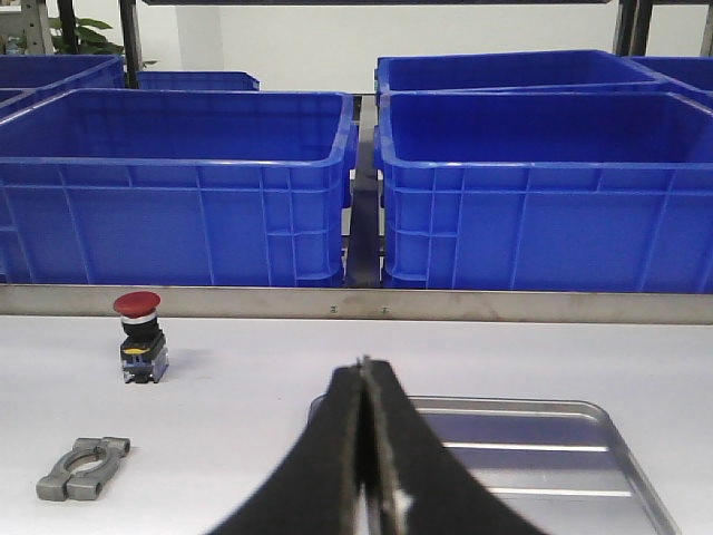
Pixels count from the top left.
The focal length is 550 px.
Query: Need the left-right offset of the grey metal clamp block wrt the fingertips. (in cm)
Result: 19.3 cm left
Query: Which way is the silver metal tray at pixel <555, 459> from the fingertips, left or right, and how far in cm?
Result: 14.0 cm right
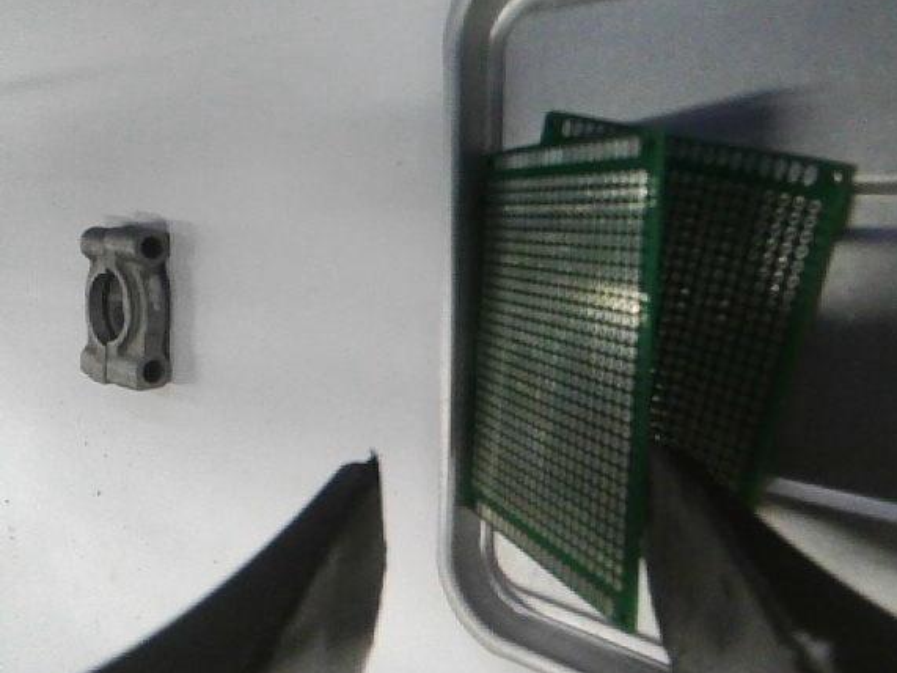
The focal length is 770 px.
Query: Need the left-right offset of the silver metal tray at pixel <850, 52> wrt the fingertips. (in cm)
Result: 5.2 cm right
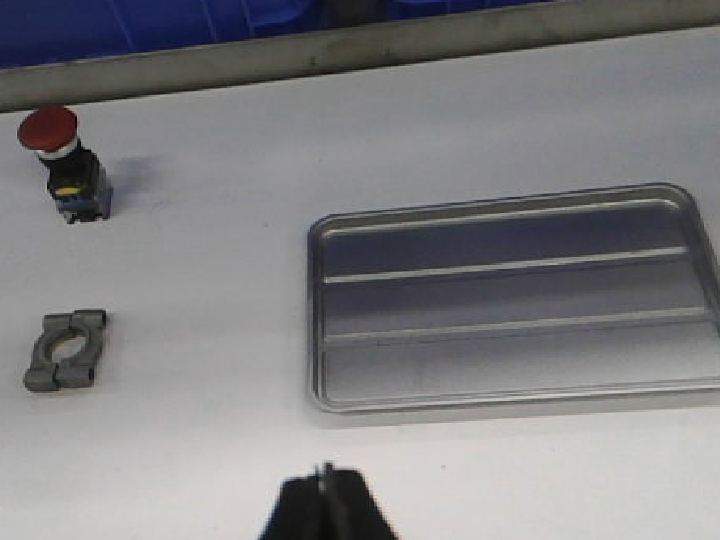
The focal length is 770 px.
Query: Need the left-right offset of the grey metal clamp block wrt the fingertips. (in cm)
Result: 14.4 cm left
